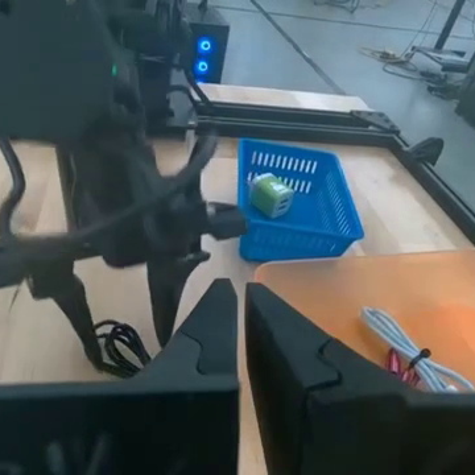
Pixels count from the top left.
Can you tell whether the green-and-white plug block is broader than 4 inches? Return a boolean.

False

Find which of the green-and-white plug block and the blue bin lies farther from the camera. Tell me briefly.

It's the green-and-white plug block.

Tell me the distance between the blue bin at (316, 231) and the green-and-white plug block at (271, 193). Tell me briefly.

3.6 inches or so.

